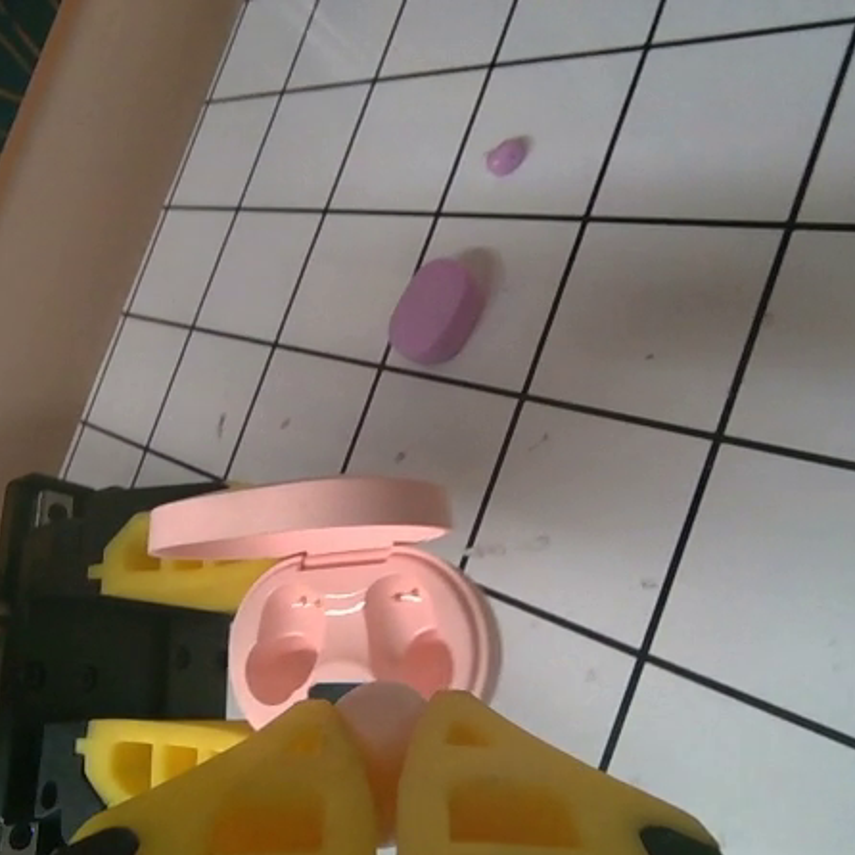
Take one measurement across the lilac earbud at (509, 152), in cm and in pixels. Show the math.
Real size ≈ 2.7 cm
Opposite edges: (490, 172), (524, 138)
Size in the image = √((524 − 490)² + (172 − 138)²) = 48 px
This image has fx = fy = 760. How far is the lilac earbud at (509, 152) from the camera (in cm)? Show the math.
Depth = focal length × real size ÷ size in the image = 760 × 2.7 ÷ 48 = 42.8 cm
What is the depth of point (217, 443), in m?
0.533
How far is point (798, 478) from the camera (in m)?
0.305
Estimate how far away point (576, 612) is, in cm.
34.7
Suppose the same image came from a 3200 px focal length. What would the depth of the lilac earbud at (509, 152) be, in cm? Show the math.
Depth = focal length × real size ÷ size in the image = 3200 × 2.7 ÷ 48 = 180.0 cm
